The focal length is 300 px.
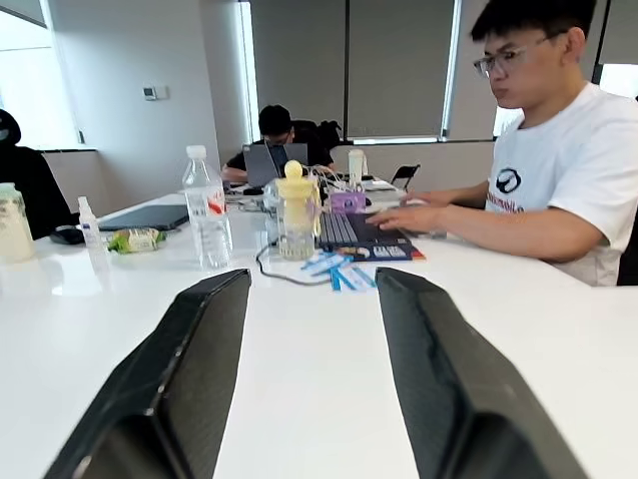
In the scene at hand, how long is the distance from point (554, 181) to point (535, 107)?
0.580 feet

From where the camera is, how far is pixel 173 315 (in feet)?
0.218

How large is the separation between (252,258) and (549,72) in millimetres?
716

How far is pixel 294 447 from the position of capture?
23.1 cm

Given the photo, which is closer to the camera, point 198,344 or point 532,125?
point 198,344

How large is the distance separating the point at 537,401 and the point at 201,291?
7.1 centimetres

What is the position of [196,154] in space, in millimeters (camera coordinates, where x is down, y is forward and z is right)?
(-147, 539, -213)

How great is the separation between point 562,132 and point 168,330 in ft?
2.734

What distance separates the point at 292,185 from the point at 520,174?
56.1 cm

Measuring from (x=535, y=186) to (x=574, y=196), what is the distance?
138mm

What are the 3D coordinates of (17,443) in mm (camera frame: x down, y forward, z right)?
(166, 229, -247)

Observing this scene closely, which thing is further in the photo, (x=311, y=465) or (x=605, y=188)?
(x=605, y=188)

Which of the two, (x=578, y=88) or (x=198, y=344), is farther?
(x=578, y=88)

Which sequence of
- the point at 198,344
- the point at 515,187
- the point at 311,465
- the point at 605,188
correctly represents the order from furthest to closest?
the point at 515,187, the point at 605,188, the point at 311,465, the point at 198,344

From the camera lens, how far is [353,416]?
25.8 cm

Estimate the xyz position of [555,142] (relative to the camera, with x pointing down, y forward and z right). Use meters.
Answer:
(-0.204, 0.660, 0.501)

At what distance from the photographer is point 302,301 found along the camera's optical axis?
1.491 feet

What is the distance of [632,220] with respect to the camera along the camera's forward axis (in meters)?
0.563

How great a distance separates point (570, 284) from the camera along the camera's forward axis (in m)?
0.501

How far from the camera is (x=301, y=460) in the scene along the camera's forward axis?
0.221 m

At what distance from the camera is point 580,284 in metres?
0.501

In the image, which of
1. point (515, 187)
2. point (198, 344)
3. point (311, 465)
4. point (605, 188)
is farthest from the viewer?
point (515, 187)

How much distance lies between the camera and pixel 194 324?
6.3 cm
